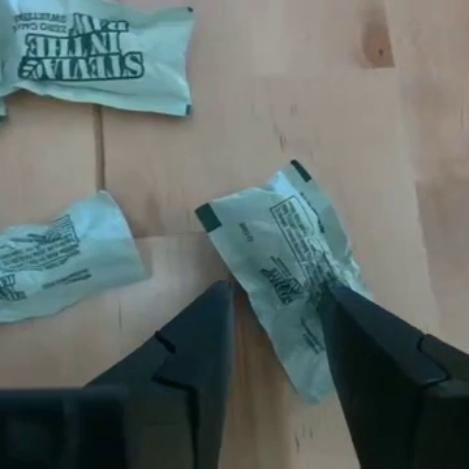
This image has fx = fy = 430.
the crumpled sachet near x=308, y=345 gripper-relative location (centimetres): right 1, down 1, back 0
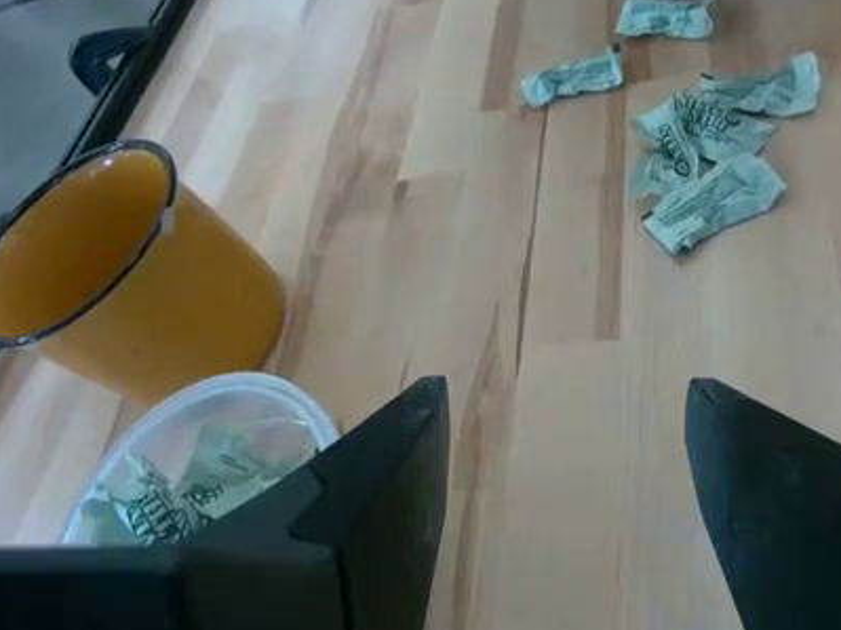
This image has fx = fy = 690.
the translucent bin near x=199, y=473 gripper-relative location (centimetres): left 11, down 8, forward 9
